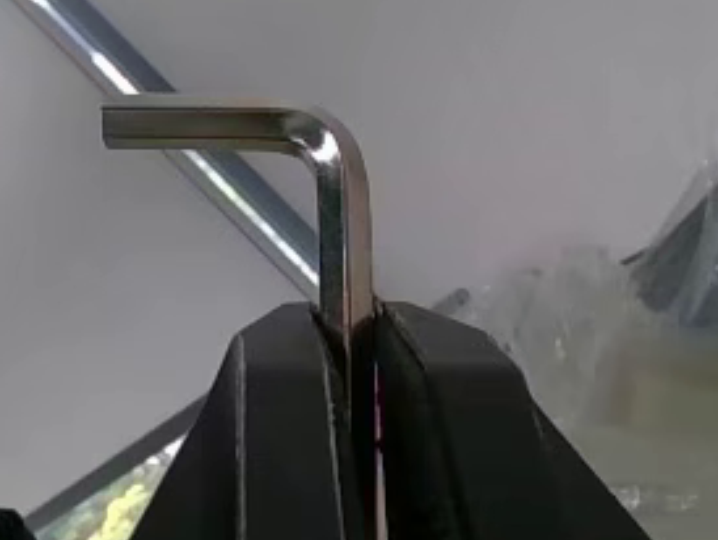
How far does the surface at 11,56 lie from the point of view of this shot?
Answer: 92.8 centimetres
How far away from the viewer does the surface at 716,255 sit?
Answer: 53.9 centimetres
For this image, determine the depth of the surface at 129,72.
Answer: 90.5 centimetres
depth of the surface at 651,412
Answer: 52.6 centimetres
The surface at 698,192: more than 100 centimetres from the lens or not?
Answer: nope
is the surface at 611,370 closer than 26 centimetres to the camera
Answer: nope
